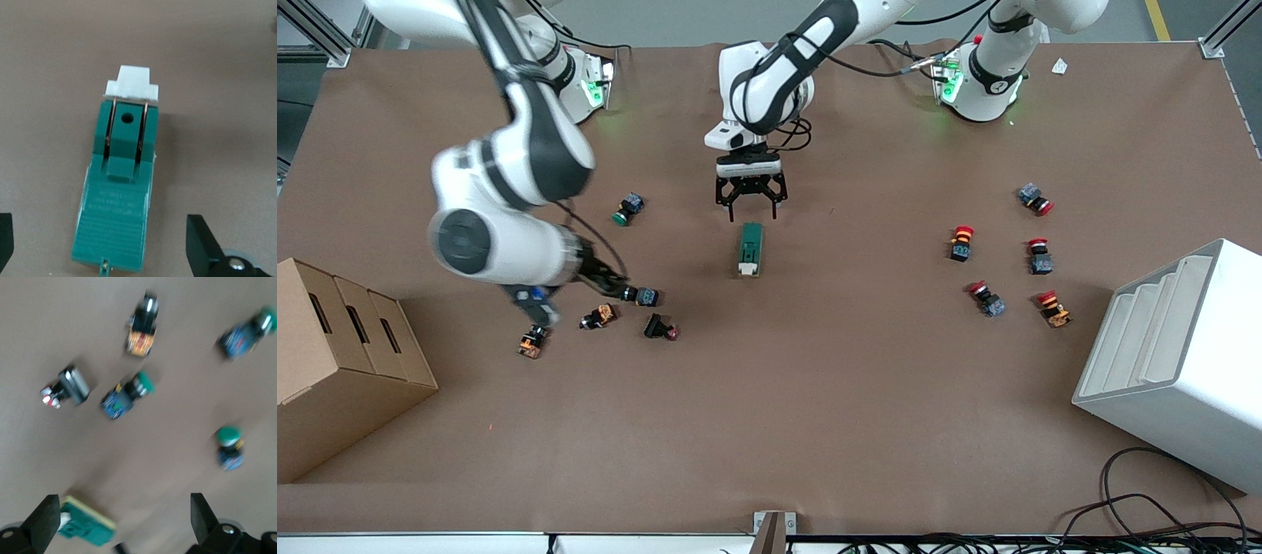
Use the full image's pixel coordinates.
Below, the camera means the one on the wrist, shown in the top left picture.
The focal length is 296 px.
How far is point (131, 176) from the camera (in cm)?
19.1
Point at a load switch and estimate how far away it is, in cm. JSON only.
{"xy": [119, 191], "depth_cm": 19.1}
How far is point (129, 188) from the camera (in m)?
0.192
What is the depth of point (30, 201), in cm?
21.8
